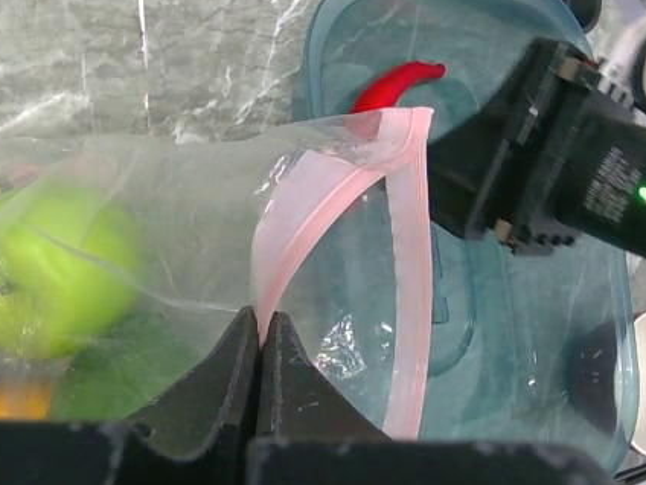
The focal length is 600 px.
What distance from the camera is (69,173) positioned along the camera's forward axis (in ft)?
1.043

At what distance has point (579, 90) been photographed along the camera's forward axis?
27.5 cm

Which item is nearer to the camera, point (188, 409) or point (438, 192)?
point (188, 409)

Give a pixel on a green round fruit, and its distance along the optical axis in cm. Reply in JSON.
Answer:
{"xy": [43, 264], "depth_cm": 25.6}

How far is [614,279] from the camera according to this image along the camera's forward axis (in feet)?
1.495

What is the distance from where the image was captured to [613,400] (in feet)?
1.488

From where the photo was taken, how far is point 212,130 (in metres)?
0.373

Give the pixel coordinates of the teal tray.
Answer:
(338, 20)

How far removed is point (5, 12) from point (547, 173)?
29.5cm

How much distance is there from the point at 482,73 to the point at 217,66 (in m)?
0.232

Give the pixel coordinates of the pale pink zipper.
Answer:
(325, 211)

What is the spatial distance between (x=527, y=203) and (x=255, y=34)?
21.2 centimetres

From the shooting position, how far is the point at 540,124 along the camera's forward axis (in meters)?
0.286

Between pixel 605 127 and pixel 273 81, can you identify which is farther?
pixel 273 81

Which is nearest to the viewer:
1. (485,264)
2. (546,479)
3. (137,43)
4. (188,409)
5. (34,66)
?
(546,479)

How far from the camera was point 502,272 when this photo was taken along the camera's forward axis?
493 mm

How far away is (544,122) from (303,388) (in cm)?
23.3

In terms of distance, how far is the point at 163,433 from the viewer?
2.88 inches

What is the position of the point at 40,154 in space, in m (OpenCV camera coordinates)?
(-0.156, -0.048, 0.320)

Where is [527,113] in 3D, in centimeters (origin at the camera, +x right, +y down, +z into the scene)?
(9.4, -5.9, 28.0)
